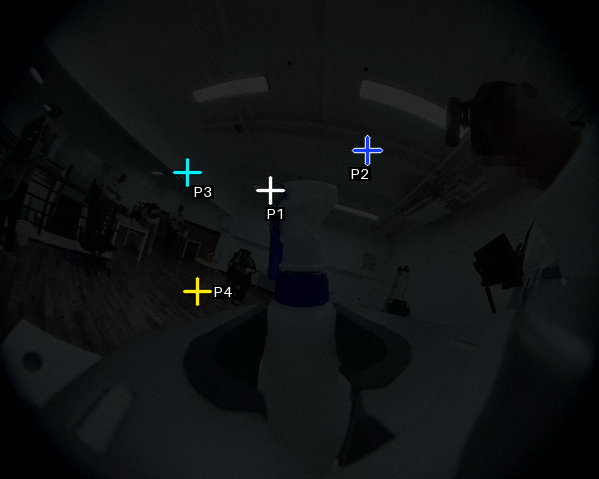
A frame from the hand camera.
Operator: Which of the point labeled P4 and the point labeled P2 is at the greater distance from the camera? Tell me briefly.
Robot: The point labeled P4 is farther.
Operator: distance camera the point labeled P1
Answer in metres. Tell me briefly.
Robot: The point labeled P1 sits about 3.50 meters away.
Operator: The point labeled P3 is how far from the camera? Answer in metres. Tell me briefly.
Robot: Approximately 2.64 meters.
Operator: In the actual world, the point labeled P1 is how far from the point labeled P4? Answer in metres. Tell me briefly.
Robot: About 2.86 meters.
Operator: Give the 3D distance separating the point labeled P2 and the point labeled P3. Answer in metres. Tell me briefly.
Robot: Around 3.79 meters, point to point.
